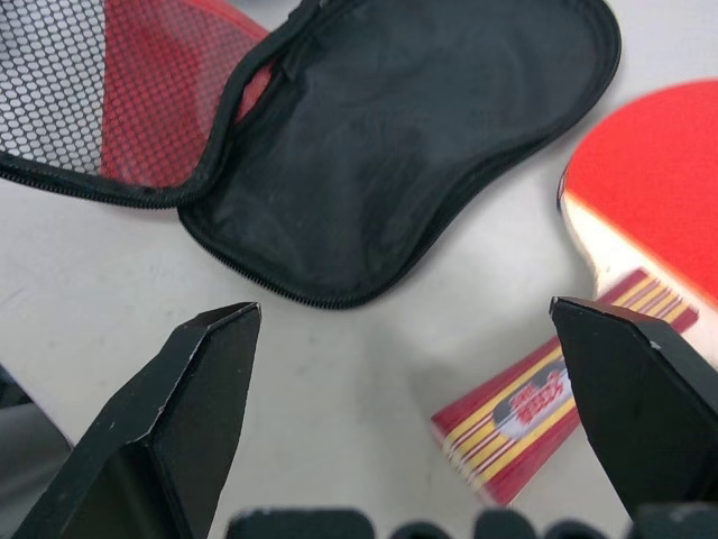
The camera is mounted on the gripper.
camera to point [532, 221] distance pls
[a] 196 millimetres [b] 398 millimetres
a
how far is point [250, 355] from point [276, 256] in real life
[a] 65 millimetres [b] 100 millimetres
b
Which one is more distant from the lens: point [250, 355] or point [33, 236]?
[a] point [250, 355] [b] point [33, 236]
b
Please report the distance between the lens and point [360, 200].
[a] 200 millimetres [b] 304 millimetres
a
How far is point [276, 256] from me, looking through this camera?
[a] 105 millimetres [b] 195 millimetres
b
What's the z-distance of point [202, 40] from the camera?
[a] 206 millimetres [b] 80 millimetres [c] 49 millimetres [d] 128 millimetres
a
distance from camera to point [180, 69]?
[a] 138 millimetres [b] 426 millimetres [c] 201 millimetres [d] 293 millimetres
c
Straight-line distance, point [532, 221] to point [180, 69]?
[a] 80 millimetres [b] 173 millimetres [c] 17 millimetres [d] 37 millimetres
b
